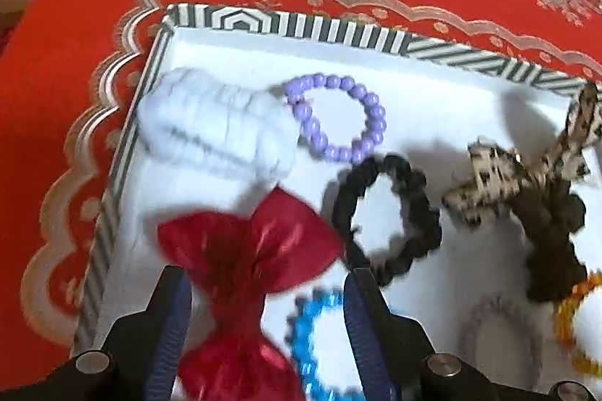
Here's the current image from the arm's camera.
Measured along its longest side, the white scrunchie seen at (228, 130) is about 82 mm.
To fit around the white scrunchie seen at (228, 130), the fingers should spread 46 mm.
Seen from the camera, the white scrunchie seen at (228, 130) lies at a depth of 216 mm.
Comparing how far the red bow seen at (236, 258) and the black scrunchie seen at (409, 180) are from the camera, the farther is the black scrunchie.
